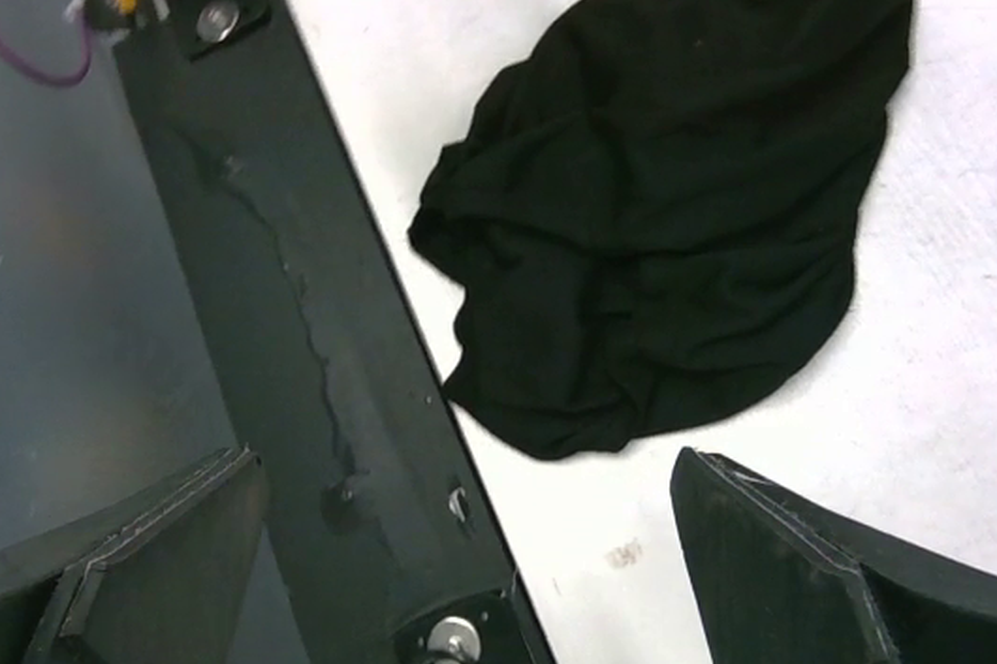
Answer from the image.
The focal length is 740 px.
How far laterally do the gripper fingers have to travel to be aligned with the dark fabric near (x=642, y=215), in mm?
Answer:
93 right
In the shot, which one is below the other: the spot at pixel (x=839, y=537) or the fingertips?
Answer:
the spot at pixel (x=839, y=537)
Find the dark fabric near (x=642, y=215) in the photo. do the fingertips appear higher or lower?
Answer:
lower
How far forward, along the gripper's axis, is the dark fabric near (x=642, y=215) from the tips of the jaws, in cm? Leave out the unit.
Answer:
22.3
